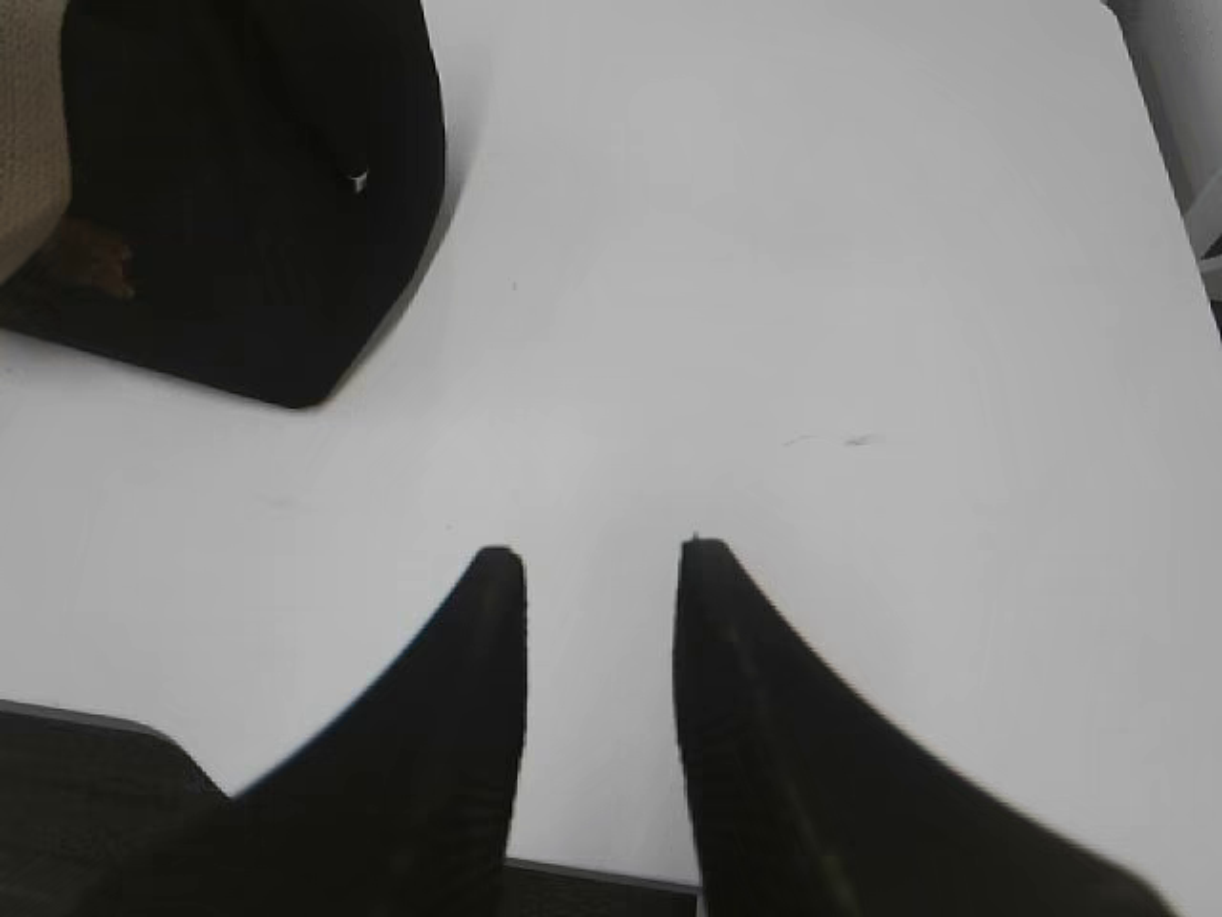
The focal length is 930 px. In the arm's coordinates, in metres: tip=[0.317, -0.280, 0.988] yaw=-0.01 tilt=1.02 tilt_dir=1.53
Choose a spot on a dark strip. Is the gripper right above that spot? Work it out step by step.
Dark strip: pixel (594, 885)
Spot straight below the gripper: (560, 892)
Gap right in the image ≈ 0.012 m
Gap up in the image ≈ 0.002 m
Image right, in the arm's axes = (cos(yaw), sin(yaw)) = (cos(-0.01), sin(-0.01)) = (1.000, -0.010)
Image up, in the arm's axes = (-sin(yaw), cos(yaw)) = (0.010, 1.000)
Move = gap right · image right + gap up · image up = 0.012 · (1.000, -0.010) + 0.002 · (0.010, 1.000) = (0.012, 0.002) m
New position = tip + move = (0.317, -0.280) + (0.012, 0.002) = (0.329, -0.278) m
Length of the move = √(0.012² + 0.002²) = 0.012 m
Lined up (within 0.02 m)? 0.012 < 0.02, so yes
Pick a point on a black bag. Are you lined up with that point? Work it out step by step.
Black bag: pixel (251, 191)
Spot straight below the gripper: (560, 892)
Gap right in the image ≈ -0.114 m
Gap up in the image ≈ 0.213 m
Image right, in the arm's axes = (cos(yaw), sin(yaw)) = (cos(-0.01), sin(-0.01)) = (1.000, -0.010)
Image up, in the arm's axes = (-sin(yaw), cos(yaw)) = (0.010, 1.000)
Move = gap right · image right + gap up · image up = -0.114 · (1.000, -0.010) + 0.213 · (0.010, 1.000) = (-0.112, 0.214) m
New position = tip + move = (0.317, -0.280) + (-0.112, 0.214) = (0.205, -0.066) m
Length of the move = √((-0.112)² + 0.214²) = 0.242 m
Lined up (within 0.02 m)? 0.242 ≥ 0.02, so no
